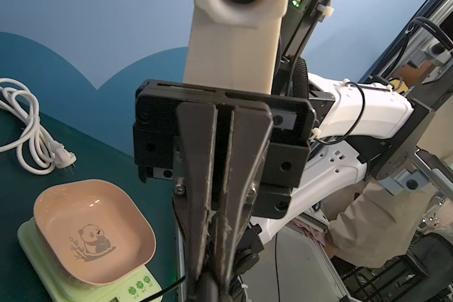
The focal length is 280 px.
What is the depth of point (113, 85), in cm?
58.4
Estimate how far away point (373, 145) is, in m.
0.43
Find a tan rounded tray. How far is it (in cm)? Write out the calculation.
Location: (93, 226)
Edge pixels: (66, 184), (123, 277)
Span in the image = √((123 - 66)² + (277 - 184)²) = 109 px
Real span ≈ 13.5 cm
Distance = focal length · real span / span in the image = 280 · 13.5 / 109 = 34.7 cm
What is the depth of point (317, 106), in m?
0.27
